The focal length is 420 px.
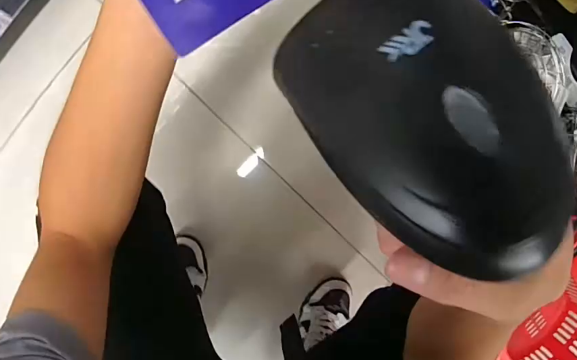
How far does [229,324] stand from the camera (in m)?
0.772

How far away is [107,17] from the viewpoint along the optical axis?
0.743ft

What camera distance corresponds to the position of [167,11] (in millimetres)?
182

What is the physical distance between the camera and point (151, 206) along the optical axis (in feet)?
1.555

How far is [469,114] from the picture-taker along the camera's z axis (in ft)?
0.302

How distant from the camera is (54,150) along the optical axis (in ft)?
0.865
